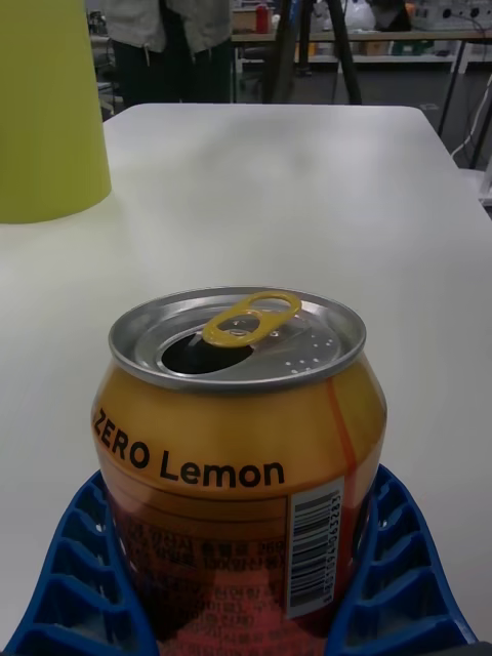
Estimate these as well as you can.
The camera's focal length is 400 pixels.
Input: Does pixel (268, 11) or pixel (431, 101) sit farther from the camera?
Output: Pixel (431, 101).
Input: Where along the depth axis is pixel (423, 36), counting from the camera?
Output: Around 2043 mm.
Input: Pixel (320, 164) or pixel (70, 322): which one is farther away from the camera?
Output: Pixel (320, 164).
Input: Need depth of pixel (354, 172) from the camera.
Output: Around 534 mm.
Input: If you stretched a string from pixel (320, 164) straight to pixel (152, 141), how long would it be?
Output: Around 297 mm.
